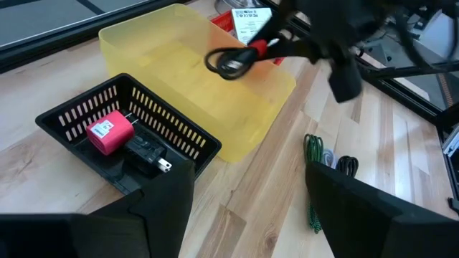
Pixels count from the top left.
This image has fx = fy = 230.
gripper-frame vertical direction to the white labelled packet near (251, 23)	up
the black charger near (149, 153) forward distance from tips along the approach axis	14.0 centimetres
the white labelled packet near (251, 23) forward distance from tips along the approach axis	41.9 centimetres
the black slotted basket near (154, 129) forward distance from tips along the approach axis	19.6 centimetres
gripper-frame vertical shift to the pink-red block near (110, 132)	3.4 centimetres down
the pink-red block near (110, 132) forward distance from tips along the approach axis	14.5 centimetres
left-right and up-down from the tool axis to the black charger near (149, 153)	10.2 centimetres left, then 5.7 centimetres down
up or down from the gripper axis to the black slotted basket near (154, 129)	down
